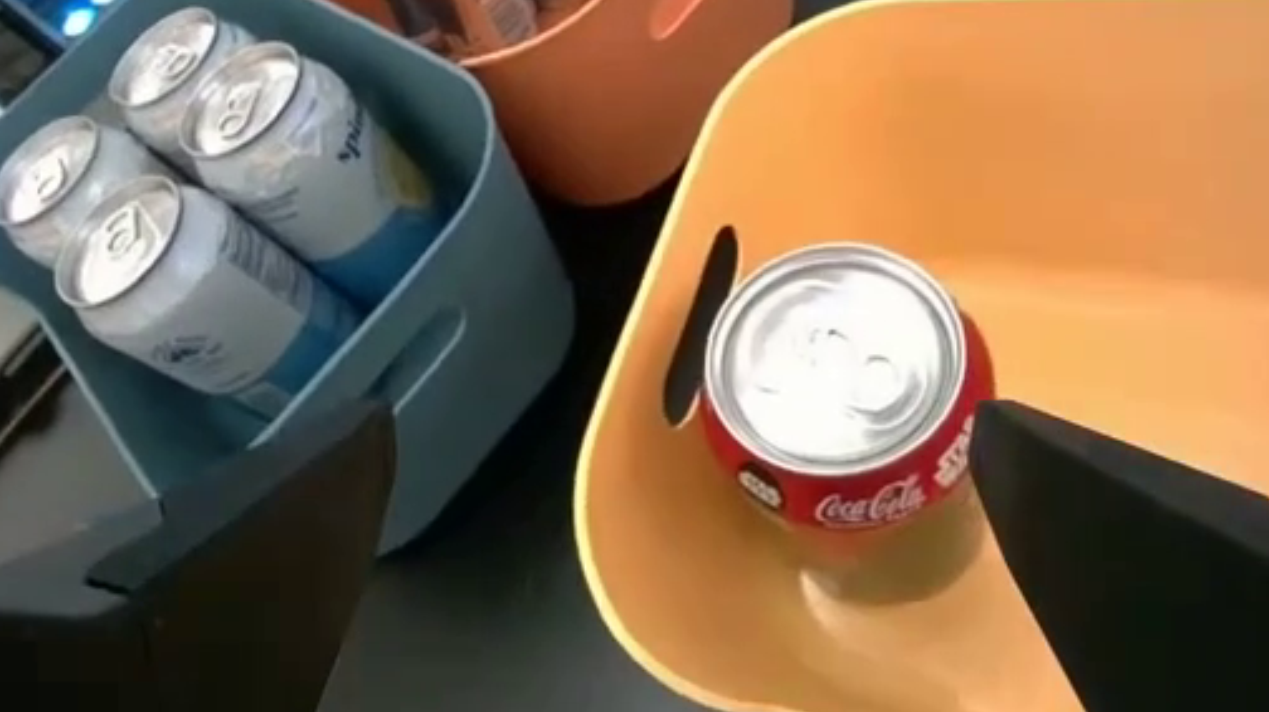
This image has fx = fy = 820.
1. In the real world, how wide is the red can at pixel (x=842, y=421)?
Approximately 5.9 cm.
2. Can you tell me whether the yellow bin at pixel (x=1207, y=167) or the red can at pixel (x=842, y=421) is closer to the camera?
The red can, by the look of it.
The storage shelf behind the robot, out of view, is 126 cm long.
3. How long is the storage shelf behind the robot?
126 cm
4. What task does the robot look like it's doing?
It seems to be sorting drink cans into bins, either placing a can or picking one up.
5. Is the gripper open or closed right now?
The gripper is open, with its two jaws spread wide apart.
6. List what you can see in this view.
A red Coca-Cola can in a yellow-orange bin, four silver-topped cans in a blue-grey bin, an orange bin with some items in it, a dark surface and two black gripper jaws.
